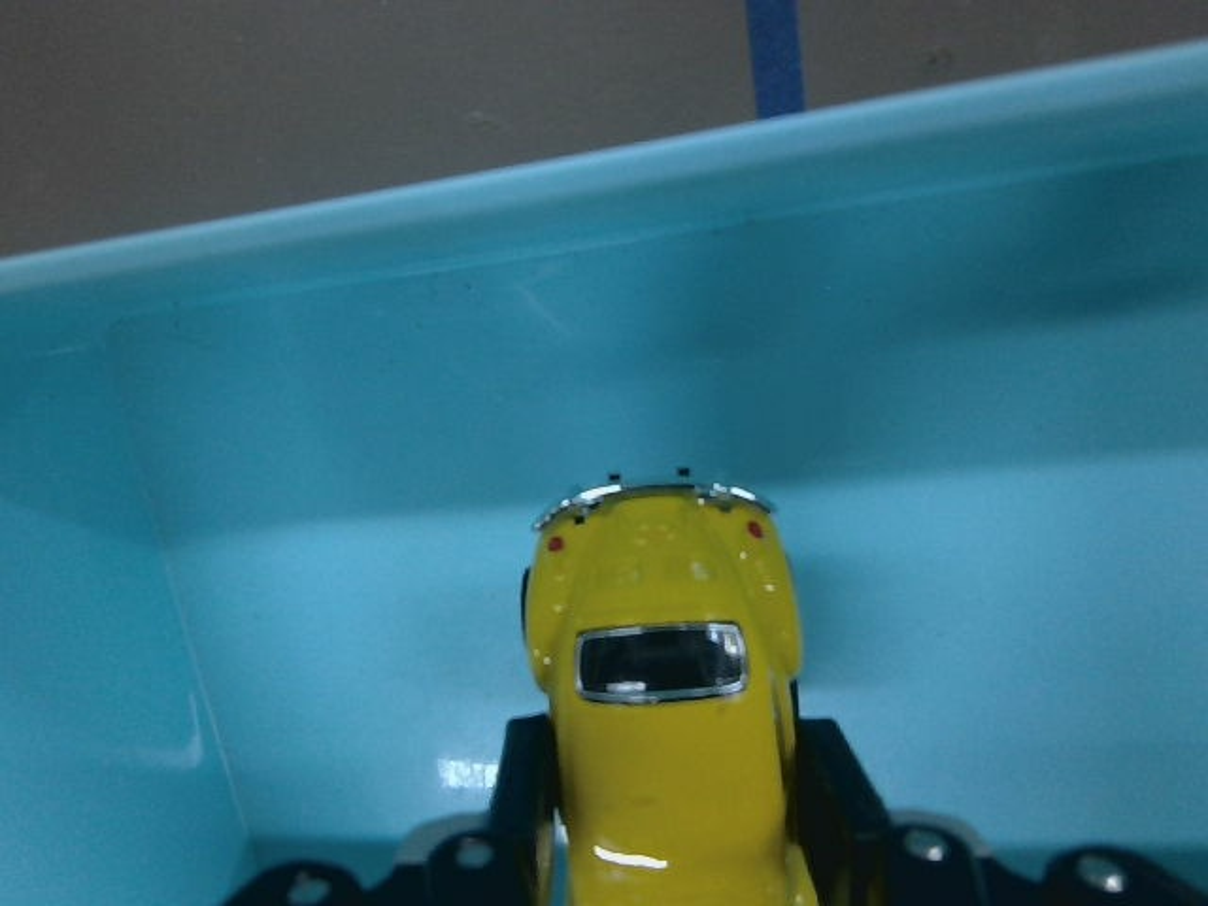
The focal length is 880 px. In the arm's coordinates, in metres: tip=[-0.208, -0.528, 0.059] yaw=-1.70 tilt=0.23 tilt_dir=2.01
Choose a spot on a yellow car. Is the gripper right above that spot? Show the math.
Yellow car: at (661, 604)
Spot straight below the gripper: (672, 769)
Offset right in the picture: about -0.001 m
Offset up in the picture: about 0.036 m
Picture right, in the arm's axes = (cos(yaw), sin(yaw)) = (cos(-1.70), sin(-1.70)) = (-0.129, -0.992)
Picture up, in the arm's axes = (-sin(yaw), cos(yaw)) = (0.992, -0.129)
Move = offset right * picture right + offset up * picture up = -0.001 * (-0.129, -0.992) + 0.036 * (0.992, -0.129) = (0.036, -0.004) m
Target = tip + move = (-0.208, -0.528) + (0.036, -0.004) = (-0.172, -0.532) m
Distance to move = sqrt(0.036^2 + (-0.004)^2) = 0.036 m
Lined up (within 0.02 m)? 0.036 >= 0.02, so no
